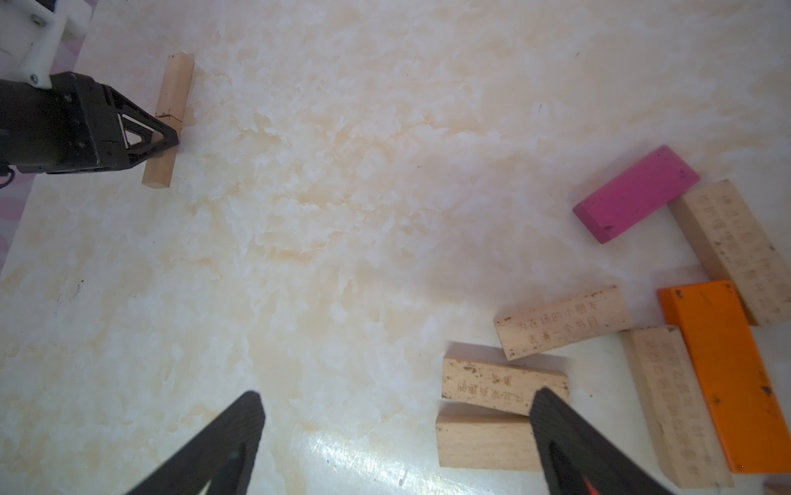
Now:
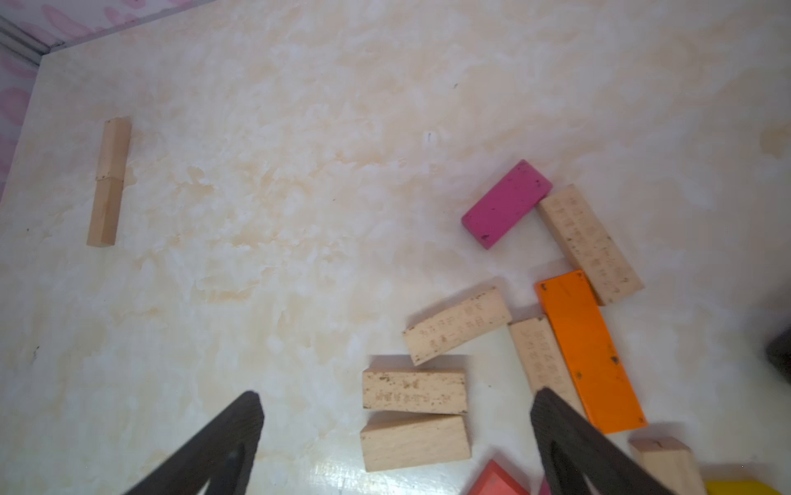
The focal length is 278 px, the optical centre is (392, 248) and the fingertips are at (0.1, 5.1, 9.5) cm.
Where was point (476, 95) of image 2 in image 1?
[603, 68]
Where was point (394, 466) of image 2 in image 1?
[474, 465]
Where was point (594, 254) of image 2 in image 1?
[750, 264]
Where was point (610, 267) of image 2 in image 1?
[770, 282]
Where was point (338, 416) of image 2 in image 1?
[406, 400]
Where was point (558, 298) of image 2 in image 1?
[697, 309]
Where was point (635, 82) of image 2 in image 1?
out of view
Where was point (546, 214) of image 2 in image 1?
[688, 211]
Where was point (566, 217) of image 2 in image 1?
[716, 217]
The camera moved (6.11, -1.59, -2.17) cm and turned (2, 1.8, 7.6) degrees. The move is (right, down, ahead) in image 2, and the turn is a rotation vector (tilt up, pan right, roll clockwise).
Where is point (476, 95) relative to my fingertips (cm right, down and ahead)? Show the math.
Same point in image 1: (603, 68)
Lens distortion: small
With the camera's turn undone = (603, 68) rotated by (-2, -1.8, -7.6) degrees = (561, 61)
Shift in x = 561 - 476 = 85 px
Pixels from centre = 561 - 392 = 169 px
Depth = (focal length * move right - pixels from centre * move ahead) / shift = (278 * 6.11 - 169 * (-2.17)) / 85 = (1698.58 - (-366.73)) / 85 = 2065.31 / 85 = 24.3 cm
Right of the camera ~ 7.5 cm
Down from the camera ~ -12.4 cm
Offset = (right, down, depth) - fingertips = (7.5, -12.4, 24.3) - (0.1, 5.1, 9.5) = (7.4, -17.5, 14.8) cm
Would the fingertips close on that exact spot? no
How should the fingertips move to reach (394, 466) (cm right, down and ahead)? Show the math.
Same point in image 1: (474, 465)
Lens distortion: small
With the camera's turn undone = (474, 465) rotated by (-2, -1.8, -7.6) degrees = (496, 466)
Shift in x = 496 - 394 = 102 px
Pixels from centre = 496 - 392 = 104 px
Depth = (focal length * move right - pixels from centre * move ahead) / shift = (278 * 6.11 - 104 * (-2.17)) / 102 = (1698.58 - (-225.68)) / 102 = 1924.26 / 102 = 18.9 cm
Right of the camera ~ 0.2 cm
Down from the camera ~ 13.9 cm
Offset = (right, down, depth) - fingertips = (0.2, 13.9, 18.9) - (0.1, 5.1, 9.5) = (0.1, 8.8, 9.4) cm
Would the fingertips close on that exact spot? no
